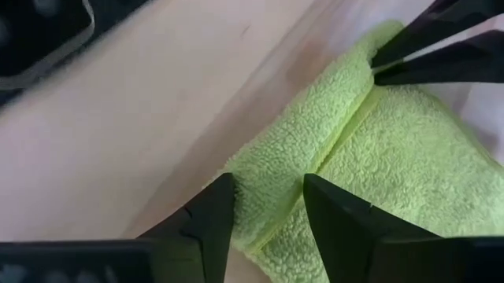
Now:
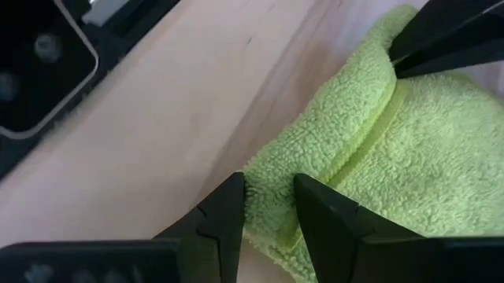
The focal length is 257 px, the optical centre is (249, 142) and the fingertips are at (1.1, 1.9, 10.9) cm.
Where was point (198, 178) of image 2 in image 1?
[166, 170]
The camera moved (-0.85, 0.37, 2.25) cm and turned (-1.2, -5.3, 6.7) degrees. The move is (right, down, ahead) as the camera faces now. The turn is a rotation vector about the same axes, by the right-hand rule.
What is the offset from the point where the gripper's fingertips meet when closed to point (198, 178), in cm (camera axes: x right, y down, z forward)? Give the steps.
Match in image 1: (166, 170)
Lens distortion: small
With the camera's turn undone = (166, 170) rotated by (1.2, 5.3, -6.7) degrees = (195, 172)
Shift in y = 172 - 178 = -6 px, too small to triangulate
Estimated depth ≈ 9.3 cm
Right of the camera = (x - centre x) * depth / focal length = (198 - 249) * 9.3 / 257 = -1.8 cm
Down from the camera = (y - centre y) * depth / focal length = (178 - 142) * 9.3 / 257 = 1.3 cm
From the fingertips = (right, down, depth) - fingertips = (-1.8, 1.3, 9.3) - (1.1, 1.9, 10.9) = (-2.9, -0.6, -1.6) cm
If I closed now, would that point be between the fingertips? maybe
